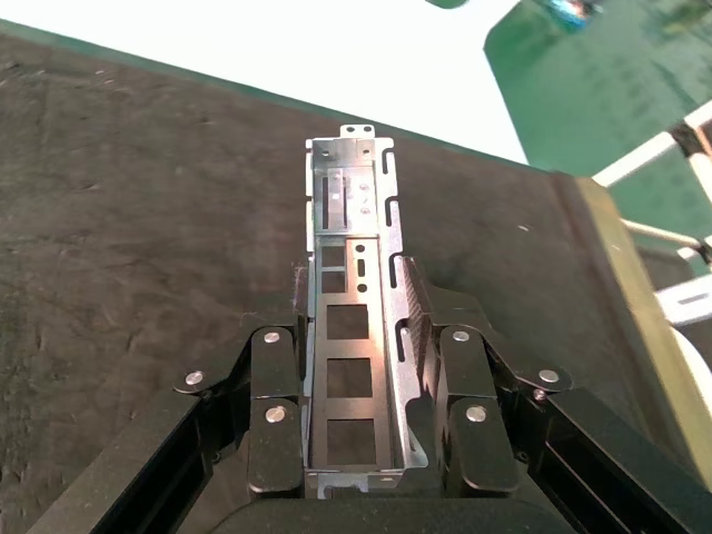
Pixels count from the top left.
Camera-to-spot at pixel (206, 435) range? Answer: 10.1 cm.
Camera-to-spot at pixel (415, 295) range? Answer: 14.4 cm.
Camera-to-spot at pixel (31, 114) range? Answer: 17.1 cm.
Camera-to-spot at pixel (285, 384) range? Answer: 10.2 cm.
Camera-to-spot at pixel (501, 144) range? Answer: 59.1 cm.
Camera-to-spot at pixel (591, 470) range? Answer: 9.2 cm.
Next, the distance between the spot at pixel (31, 114) and the spot at pixel (591, 470). Answer: 20.5 cm.
